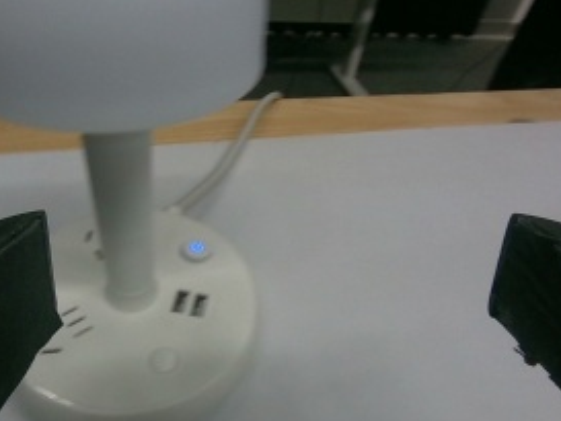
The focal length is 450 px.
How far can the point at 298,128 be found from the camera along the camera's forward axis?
42.4 cm

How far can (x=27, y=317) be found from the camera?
0.243 ft

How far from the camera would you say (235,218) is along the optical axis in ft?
0.957

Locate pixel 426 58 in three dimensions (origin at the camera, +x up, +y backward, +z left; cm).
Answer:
(70.7, -215.7, -66.9)

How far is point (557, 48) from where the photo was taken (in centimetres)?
124.3

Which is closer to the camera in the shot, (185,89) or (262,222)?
(185,89)

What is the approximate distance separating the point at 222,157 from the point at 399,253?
145mm

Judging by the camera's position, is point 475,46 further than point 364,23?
Yes

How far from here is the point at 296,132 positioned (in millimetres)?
418

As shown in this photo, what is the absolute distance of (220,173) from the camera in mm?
316

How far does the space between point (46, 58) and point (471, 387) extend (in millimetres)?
236

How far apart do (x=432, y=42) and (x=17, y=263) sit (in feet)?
8.358

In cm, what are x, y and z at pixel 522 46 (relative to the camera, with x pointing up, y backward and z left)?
(47.3, -136.2, -69.0)

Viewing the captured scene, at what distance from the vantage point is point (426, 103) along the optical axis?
19.54 inches

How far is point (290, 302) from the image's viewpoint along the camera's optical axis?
0.818ft

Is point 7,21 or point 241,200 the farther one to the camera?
point 241,200

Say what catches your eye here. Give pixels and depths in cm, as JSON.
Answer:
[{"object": "shade", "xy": [87, 35], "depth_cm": 8.8}, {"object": "lit blue button", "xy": [194, 249], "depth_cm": 22.5}]

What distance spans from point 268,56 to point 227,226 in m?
1.740
